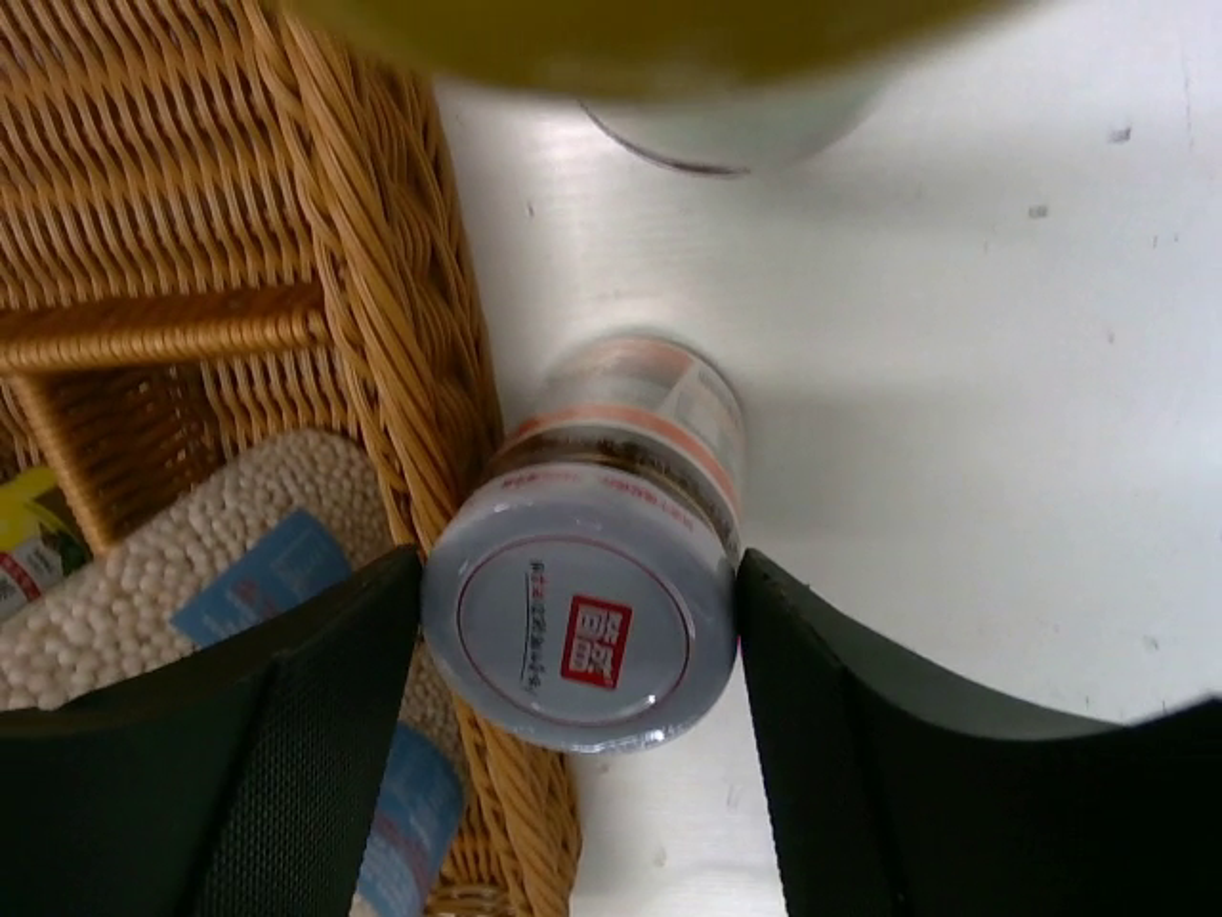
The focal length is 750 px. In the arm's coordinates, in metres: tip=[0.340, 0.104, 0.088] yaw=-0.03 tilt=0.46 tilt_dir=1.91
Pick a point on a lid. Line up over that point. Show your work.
Lid: at (583, 631)
Going straight down, the gripper lands at: (579, 552)
Offset right in the image: about 0.004 m
Offset up in the image: about -0.008 m
Image right, in the arm's axes = (cos(yaw), sin(yaw)) = (cos(-0.03), sin(-0.03)) = (1.000, -0.030)
Image up, in the arm's axes = (-sin(yaw), cos(yaw)) = (0.030, 1.000)
Move = offset right * image right + offset up * image up = 0.004 * (1.000, -0.030) + (-0.008) * (0.030, 1.000) = (0.004, -0.008) m
New position = tip + move = (0.340, 0.104) + (0.004, -0.008) = (0.344, 0.096) m
Distance to move = sqrt(0.004^2 + (-0.008)^2) = 0.009 m
Lined up before moving (within 0.02 m)? 0.009 < 0.02, so yes
